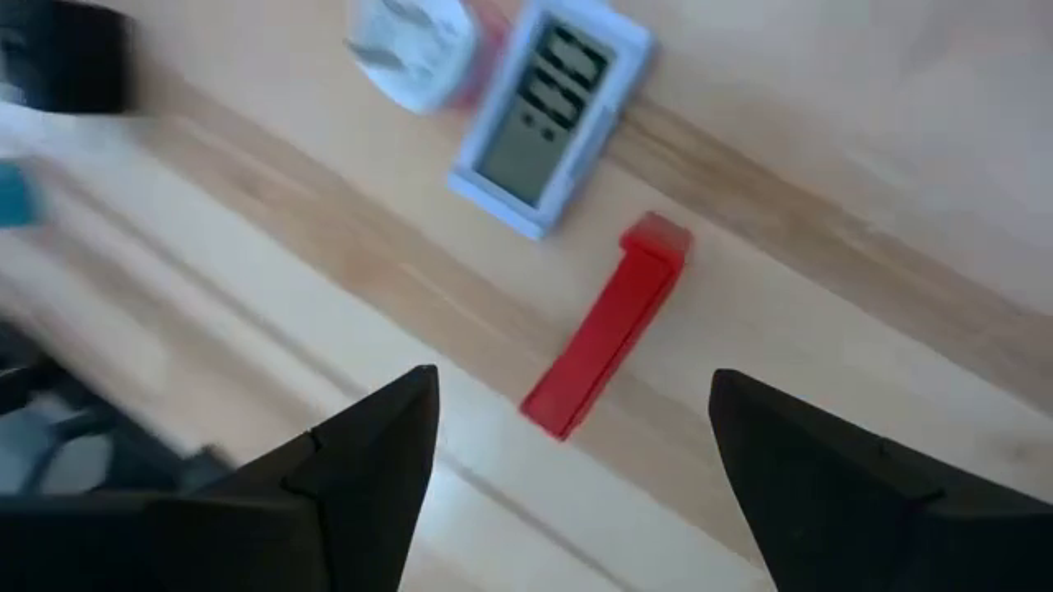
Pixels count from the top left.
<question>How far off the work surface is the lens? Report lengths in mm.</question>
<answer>160 mm</answer>
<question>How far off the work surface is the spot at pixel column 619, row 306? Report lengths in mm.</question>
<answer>34 mm</answer>
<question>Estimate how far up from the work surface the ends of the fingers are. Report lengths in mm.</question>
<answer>64 mm</answer>
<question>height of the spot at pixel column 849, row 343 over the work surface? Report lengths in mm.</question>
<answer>0 mm</answer>
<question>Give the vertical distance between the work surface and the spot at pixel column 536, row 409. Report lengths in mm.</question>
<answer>34 mm</answer>
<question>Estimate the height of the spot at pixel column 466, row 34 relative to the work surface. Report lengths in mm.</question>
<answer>33 mm</answer>
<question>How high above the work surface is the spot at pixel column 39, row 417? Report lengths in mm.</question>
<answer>18 mm</answer>
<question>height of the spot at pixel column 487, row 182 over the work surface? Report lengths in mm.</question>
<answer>16 mm</answer>
